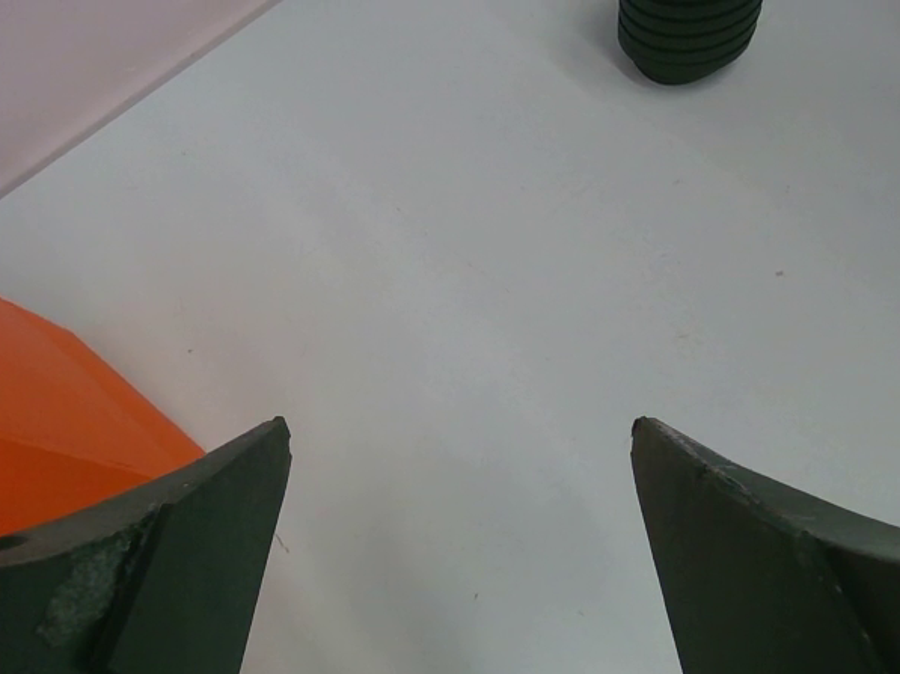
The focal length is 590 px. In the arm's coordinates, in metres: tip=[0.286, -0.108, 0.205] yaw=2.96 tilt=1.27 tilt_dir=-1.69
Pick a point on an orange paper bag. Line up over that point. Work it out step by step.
Orange paper bag: at (53, 415)
Going straight down, the gripper lands at: (528, 525)
Gap right in the picture ≈ -0.182 m
Gap up in the picture ≈ 0.032 m
Picture right, in the arm's axes = (cos(yaw), sin(yaw)) = (cos(2.96), sin(2.96)) = (-0.984, 0.181)
Picture up, in the arm's axes = (-sin(yaw), cos(yaw)) = (-0.181, -0.984)
Move = gap right × picture right + gap up × picture up = -0.182 × (-0.984, 0.181) + 0.032 × (-0.181, -0.984) = (0.173, -0.064) m
New position = tip + move = (0.286, -0.108) + (0.173, -0.064) = (0.459, -0.172) m
Distance to move = √(0.173² + (-0.064)²) = 0.184 m
Lined up before the move (within 0.02 m)? 0.184 ≥ 0.02, so no
